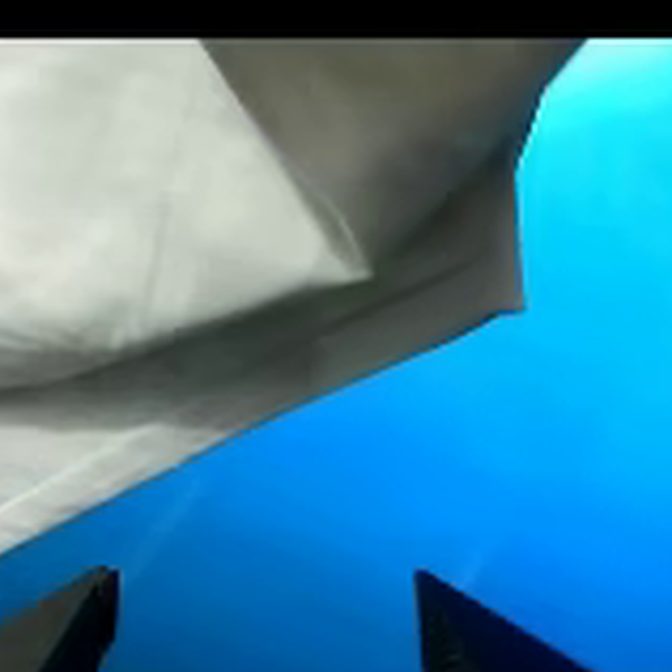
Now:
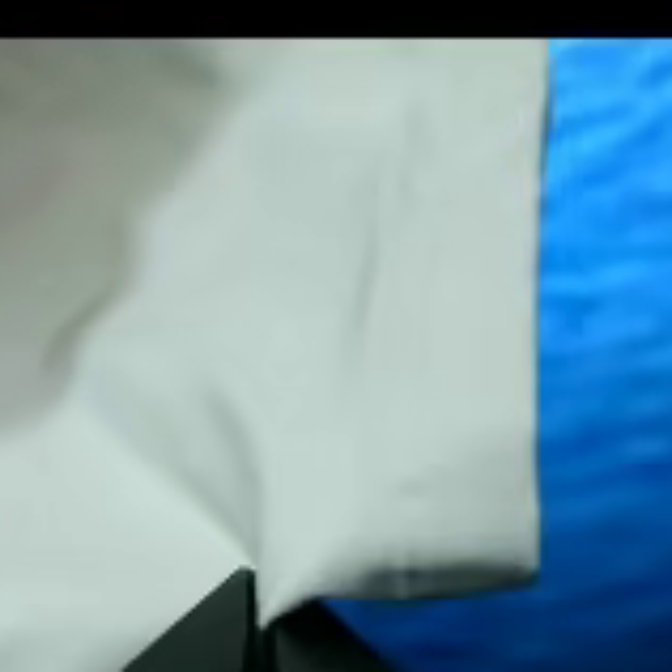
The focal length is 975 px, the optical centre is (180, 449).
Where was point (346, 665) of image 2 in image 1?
on the gripper
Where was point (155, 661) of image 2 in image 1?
on the gripper
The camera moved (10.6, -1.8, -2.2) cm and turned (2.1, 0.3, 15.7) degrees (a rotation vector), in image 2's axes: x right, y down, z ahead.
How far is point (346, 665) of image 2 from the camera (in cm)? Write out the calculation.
In image 1: it moves with the camera, so can't triangulate
Depth ≈ 12.4 cm
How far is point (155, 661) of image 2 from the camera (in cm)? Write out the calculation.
In image 1: it moves with the camera, so can't triangulate
Depth ≈ 12.5 cm
